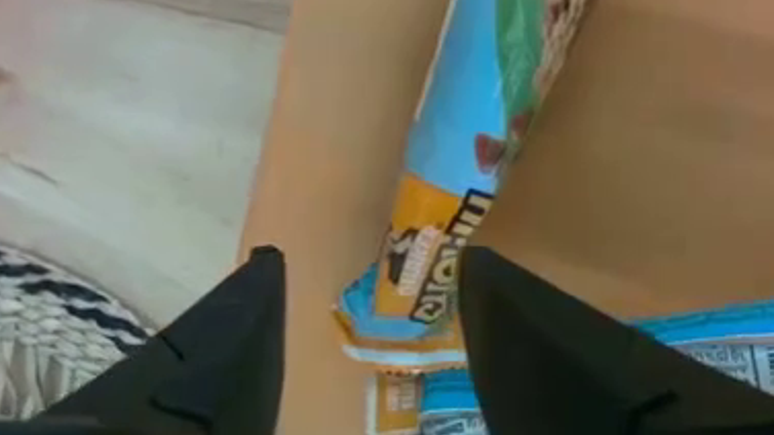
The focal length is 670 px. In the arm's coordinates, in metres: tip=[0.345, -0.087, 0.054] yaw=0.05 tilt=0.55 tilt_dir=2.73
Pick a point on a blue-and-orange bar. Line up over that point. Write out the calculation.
Blue-and-orange bar: pixel (493, 111)
Where the gripper would land: (442, 246)
Gap right in the picture ≈ 0.009 m
Gap up in the picture ≈ 0.027 m
Picture right, in the arm's axes = (cos(yaw), sin(yaw)) = (cos(0.05), sin(0.05)) = (0.999, 0.050)
Picture up, in the arm's axes = (-sin(yaw), cos(yaw)) = (-0.050, 0.999)
Move = gap right · picture right + gap up · picture up = 0.009 · (0.999, 0.050) + 0.027 · (-0.050, 0.999) = (0.008, 0.027) m
Goal = tip + move = (0.345, -0.087) + (0.008, 0.027) = (0.353, -0.060) m
Length of the move = √(0.008² + 0.027²) = 0.028 m
Lined up to begin with (within 0.02 m)? 0.028 ≥ 0.02, so no
